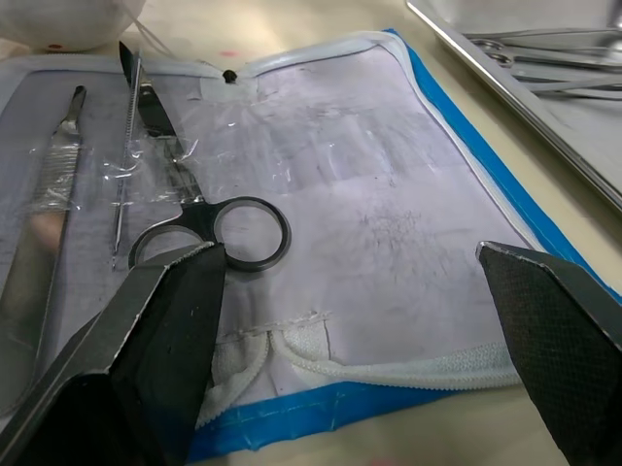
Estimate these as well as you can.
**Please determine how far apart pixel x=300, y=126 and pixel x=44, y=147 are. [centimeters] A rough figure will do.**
9 cm.

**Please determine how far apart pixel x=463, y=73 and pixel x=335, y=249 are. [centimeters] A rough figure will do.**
13 cm.

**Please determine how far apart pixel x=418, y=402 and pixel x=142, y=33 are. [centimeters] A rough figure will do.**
22 cm.

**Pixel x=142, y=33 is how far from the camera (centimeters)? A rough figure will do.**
20 cm.

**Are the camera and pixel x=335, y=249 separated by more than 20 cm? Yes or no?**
No.

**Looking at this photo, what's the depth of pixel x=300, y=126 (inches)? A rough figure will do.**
6 in.

